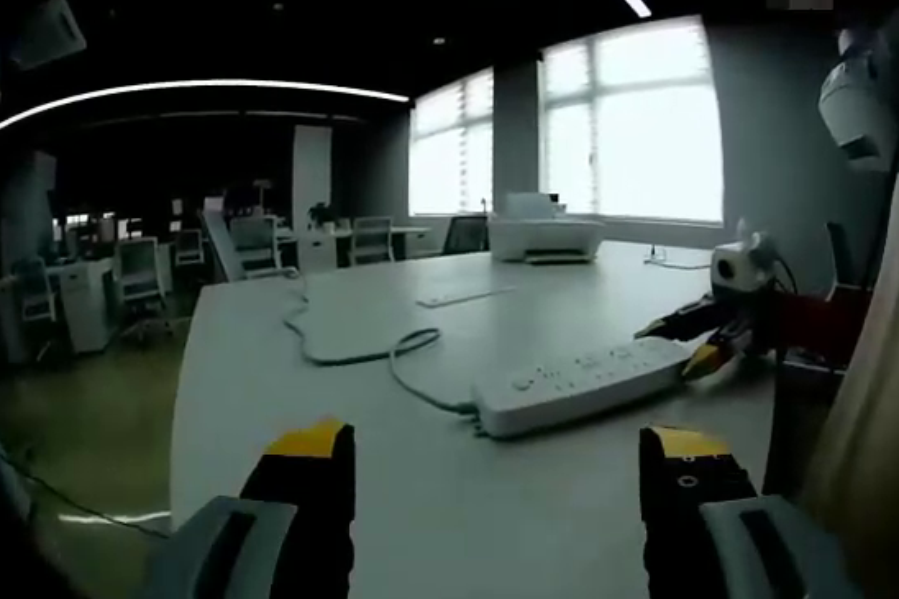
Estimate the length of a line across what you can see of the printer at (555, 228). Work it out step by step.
Actual size ≈ 43.9 cm
Endpoints: (489, 228), (602, 228)
Size in the image = 602 − 489 = 113 px
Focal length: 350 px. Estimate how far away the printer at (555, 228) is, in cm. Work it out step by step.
Distance = focal length × actual size ÷ size in the image = 350 × 43.9 ÷ 113 = 136.0 cm
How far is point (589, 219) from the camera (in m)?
2.972
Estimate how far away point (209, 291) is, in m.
0.708
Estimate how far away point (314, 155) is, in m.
5.039
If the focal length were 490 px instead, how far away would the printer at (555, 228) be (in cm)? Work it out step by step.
Distance = focal length × actual size ÷ size in the image = 490 × 43.9 ÷ 113 = 190.4 cm
